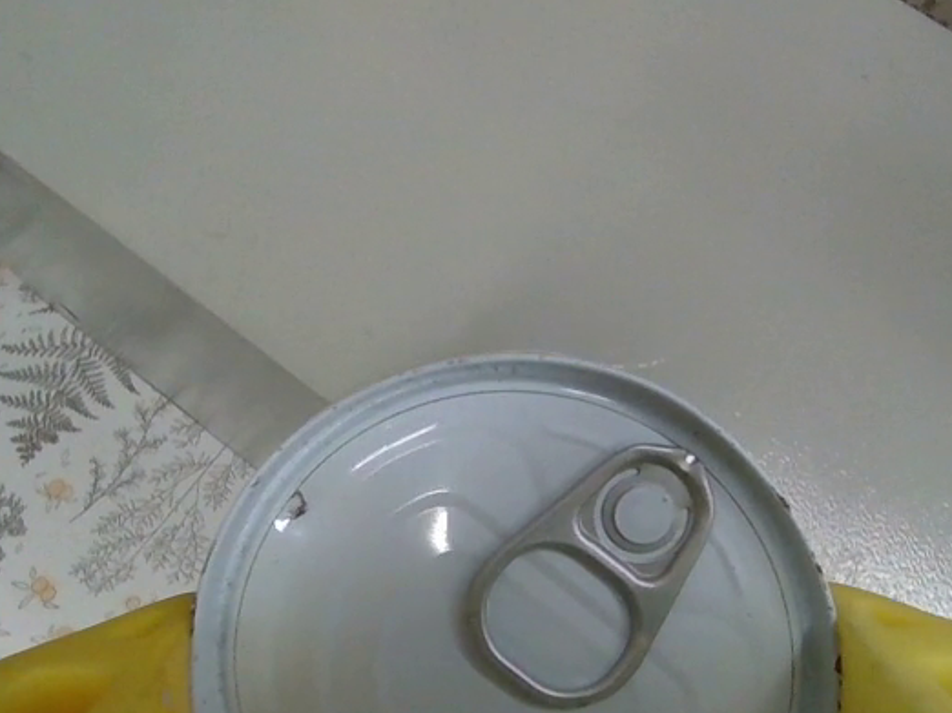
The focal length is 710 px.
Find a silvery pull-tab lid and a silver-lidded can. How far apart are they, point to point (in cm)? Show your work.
Silvery pull-tab lid: pixel (633, 522), depth ≈ 8.0 cm
Silver-lidded can: pixel (507, 582), depth ≈ 7.9 cm
Difference across the image ≈ 1.6 cm
Depth difference = 8.0 − 7.9 = 0.1 cm
Straight-line distance = √(difference across the image² + depth difference²) = √(1.6² + 0.1²) = 1.6 cm
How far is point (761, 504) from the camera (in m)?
0.08
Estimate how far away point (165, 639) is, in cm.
7.9
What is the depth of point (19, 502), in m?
0.46
